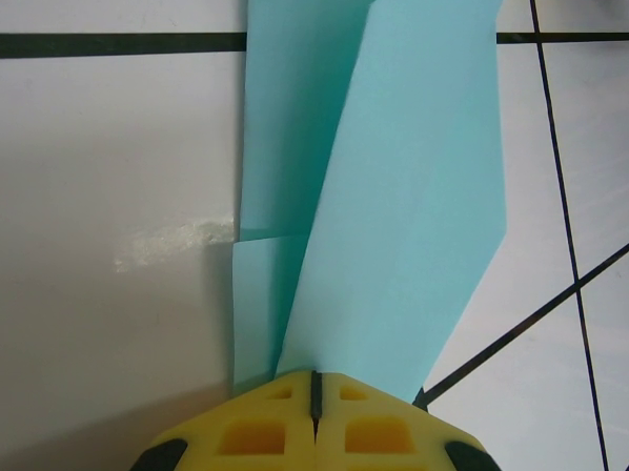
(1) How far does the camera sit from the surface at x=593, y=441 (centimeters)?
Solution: 17.8 cm
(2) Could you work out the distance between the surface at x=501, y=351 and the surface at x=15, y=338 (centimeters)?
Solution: 13.7 cm
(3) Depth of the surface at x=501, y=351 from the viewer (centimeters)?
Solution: 14.1 cm
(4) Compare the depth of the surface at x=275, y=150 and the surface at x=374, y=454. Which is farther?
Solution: the surface at x=275, y=150
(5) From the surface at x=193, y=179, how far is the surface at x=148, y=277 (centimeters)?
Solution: 2.1 cm
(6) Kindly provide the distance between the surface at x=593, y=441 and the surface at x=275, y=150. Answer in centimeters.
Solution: 18.9 cm
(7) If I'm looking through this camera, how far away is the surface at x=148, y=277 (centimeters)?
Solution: 7.8 cm
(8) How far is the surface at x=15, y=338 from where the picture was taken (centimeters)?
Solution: 6.5 cm
